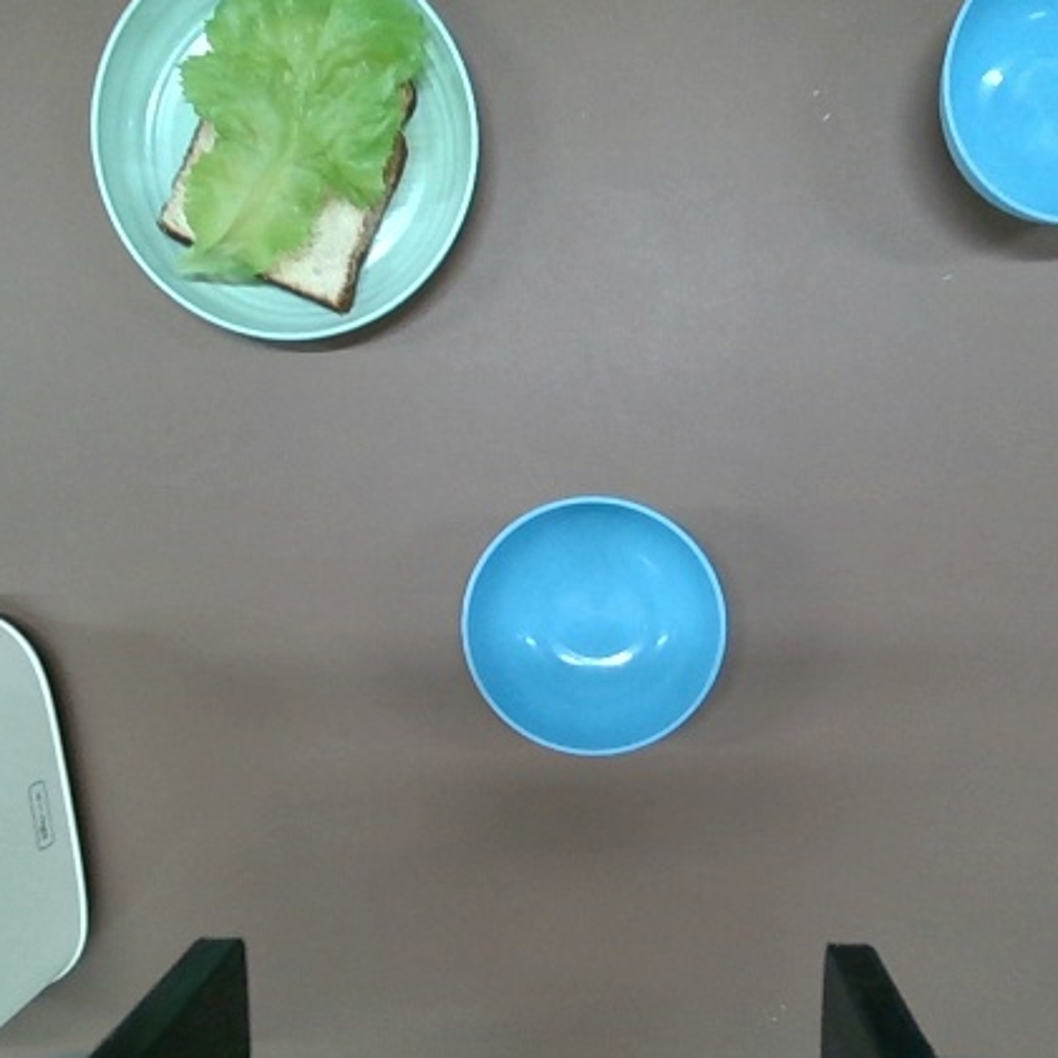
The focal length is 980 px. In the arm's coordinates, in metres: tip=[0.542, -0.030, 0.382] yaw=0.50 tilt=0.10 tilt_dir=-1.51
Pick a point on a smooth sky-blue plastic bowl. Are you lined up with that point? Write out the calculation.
Smooth sky-blue plastic bowl: at (590, 615)
Spot straight below the gripper: (613, 586)
Offset right in the picture ≈ -0.012 m
Offset up in the picture ≈ -0.016 m
Picture right, in the arm's axes = (cos(yaw), sin(yaw)) = (cos(0.50), sin(0.50)) = (0.878, 0.479)
Picture up, in the arm's axes = (-sin(yaw), cos(yaw)) = (-0.479, 0.878)
Move = offset right * picture right + offset up * picture up = -0.012 * (0.878, 0.479) + (-0.016) * (-0.479, 0.878) = (-0.003, -0.020) m
New position = tip + move = (0.542, -0.030) + (-0.003, -0.020) = (0.539, -0.050) m
Length of the move = sqrt((-0.003)^2 + (-0.020)^2) = 0.02022 m
Lined up (within 0.02 m)? 0.02022 >= 0.02, so no
